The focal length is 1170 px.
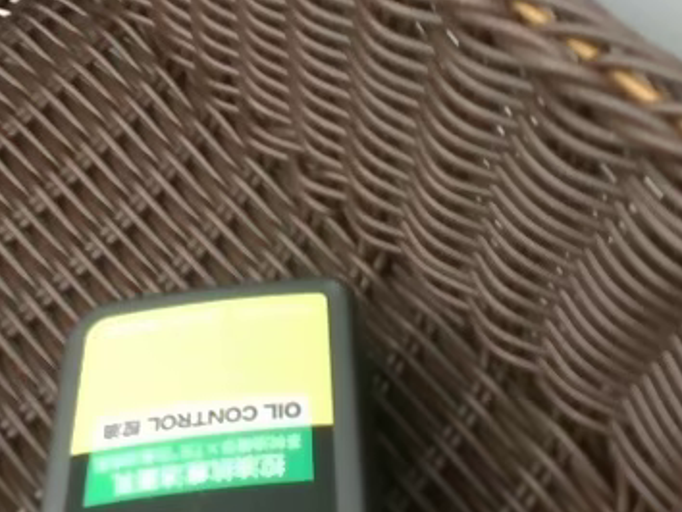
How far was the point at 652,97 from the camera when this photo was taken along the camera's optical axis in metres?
0.196

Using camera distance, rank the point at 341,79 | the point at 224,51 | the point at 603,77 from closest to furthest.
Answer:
the point at 603,77 → the point at 341,79 → the point at 224,51

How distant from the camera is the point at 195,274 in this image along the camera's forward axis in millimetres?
303

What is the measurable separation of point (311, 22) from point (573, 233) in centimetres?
7.4

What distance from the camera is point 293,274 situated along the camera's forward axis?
29.7 cm

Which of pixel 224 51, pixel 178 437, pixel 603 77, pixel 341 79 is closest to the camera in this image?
pixel 603 77

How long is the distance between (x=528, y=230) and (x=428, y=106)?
0.033m

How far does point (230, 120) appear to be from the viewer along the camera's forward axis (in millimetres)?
313

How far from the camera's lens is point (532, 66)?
0.205 m

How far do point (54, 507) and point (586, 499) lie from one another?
117 mm

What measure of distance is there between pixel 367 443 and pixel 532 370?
6.1cm

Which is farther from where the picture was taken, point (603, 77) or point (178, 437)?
point (178, 437)

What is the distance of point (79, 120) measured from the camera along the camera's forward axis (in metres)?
0.323

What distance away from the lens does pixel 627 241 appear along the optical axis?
22.4 cm

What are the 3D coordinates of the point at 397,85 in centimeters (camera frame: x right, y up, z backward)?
(1.2, 3.6, -24.5)

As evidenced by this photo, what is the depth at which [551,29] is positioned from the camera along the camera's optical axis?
20.3cm

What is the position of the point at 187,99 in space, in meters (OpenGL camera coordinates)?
(-0.042, 0.043, -0.319)

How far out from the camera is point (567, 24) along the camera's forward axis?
0.202 metres

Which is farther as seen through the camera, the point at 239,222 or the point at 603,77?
the point at 239,222

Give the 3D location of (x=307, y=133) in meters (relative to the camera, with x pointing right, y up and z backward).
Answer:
(-0.008, 0.030, -0.288)

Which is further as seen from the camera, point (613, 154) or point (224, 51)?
point (224, 51)

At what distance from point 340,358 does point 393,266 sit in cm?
6.0

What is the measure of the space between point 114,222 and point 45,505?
101mm
